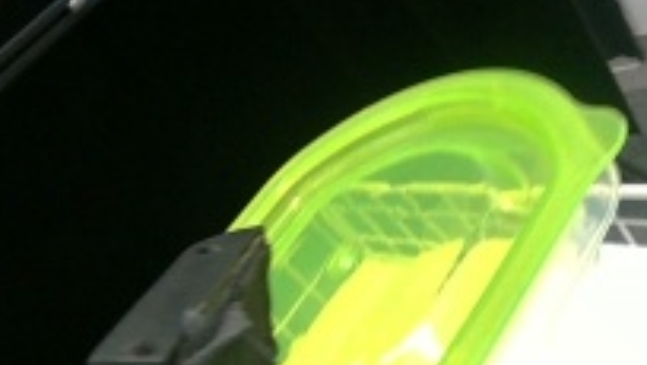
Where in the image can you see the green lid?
(429, 274)

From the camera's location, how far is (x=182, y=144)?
3.726ft

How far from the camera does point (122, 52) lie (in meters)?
1.09

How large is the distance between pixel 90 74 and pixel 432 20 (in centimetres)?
50.4

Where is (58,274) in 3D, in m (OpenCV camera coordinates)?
(-0.381, 0.137, 1.065)

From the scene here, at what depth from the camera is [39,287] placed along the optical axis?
105.5 cm

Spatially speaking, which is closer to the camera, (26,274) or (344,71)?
(26,274)

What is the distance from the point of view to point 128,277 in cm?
110.8

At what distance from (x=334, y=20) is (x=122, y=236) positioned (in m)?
0.47

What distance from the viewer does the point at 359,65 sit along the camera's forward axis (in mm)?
1163

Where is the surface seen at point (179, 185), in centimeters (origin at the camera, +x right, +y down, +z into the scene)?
(-22.2, 0.7, 113.8)

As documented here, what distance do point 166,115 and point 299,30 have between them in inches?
10.59

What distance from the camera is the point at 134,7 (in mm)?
1089

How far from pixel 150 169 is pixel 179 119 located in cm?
9.1

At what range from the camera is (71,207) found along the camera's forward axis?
42.08 inches

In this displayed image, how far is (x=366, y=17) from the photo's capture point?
1089 millimetres
